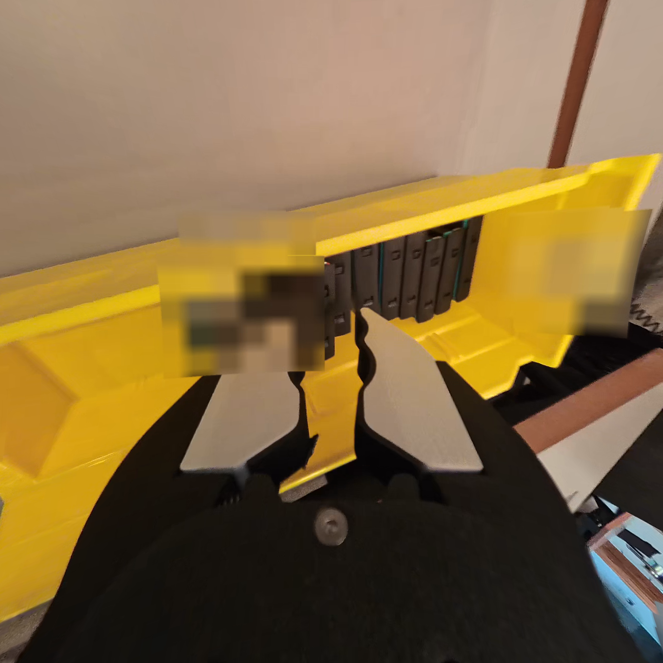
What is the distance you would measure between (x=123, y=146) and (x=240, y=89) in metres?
0.06

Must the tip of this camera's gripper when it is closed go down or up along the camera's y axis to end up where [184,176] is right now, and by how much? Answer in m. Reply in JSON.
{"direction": "up", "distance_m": 0.068}

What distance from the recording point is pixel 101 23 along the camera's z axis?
0.10 metres

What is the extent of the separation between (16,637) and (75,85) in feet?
9.21

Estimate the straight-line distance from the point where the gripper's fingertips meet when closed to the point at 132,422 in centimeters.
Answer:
12.7

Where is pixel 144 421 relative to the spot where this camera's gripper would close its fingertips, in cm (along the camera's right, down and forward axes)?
(-10.5, 5.9, 1.2)

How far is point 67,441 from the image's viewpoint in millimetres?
150

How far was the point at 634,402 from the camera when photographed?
294mm

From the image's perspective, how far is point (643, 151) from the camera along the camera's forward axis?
24.0cm

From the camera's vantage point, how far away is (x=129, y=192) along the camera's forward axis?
133 mm

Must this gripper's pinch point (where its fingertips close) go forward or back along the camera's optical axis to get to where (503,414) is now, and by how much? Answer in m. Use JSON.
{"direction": "forward", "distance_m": 0.181}

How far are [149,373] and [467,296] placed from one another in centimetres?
22.1

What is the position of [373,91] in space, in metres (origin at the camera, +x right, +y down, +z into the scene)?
(0.022, -0.127, 0.147)

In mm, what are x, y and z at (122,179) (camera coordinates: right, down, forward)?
(-98, -71, 130)

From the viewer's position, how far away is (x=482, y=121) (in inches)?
6.93

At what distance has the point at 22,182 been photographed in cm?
11.9

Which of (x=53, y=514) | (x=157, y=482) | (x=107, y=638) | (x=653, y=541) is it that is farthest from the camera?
(x=653, y=541)

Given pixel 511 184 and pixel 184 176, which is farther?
pixel 184 176

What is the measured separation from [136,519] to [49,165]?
15.0 centimetres

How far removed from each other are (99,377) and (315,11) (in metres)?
0.22

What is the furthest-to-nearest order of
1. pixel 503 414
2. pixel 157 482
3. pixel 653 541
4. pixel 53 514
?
1. pixel 653 541
2. pixel 503 414
3. pixel 53 514
4. pixel 157 482

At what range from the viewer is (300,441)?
2.83 inches

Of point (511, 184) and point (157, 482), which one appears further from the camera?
point (511, 184)

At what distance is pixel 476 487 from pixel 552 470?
371mm

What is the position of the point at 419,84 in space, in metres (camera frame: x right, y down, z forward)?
(0.048, -0.135, 0.153)

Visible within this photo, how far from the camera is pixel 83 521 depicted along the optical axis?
0.12 metres

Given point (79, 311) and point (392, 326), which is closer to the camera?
point (79, 311)
